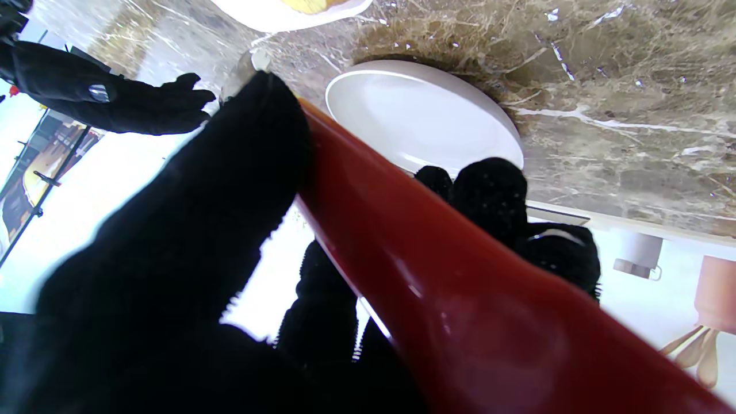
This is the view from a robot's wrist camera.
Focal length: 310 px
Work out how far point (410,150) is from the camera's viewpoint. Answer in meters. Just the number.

0.457

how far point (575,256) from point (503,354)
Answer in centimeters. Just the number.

3.6

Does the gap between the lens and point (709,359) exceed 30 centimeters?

Yes.

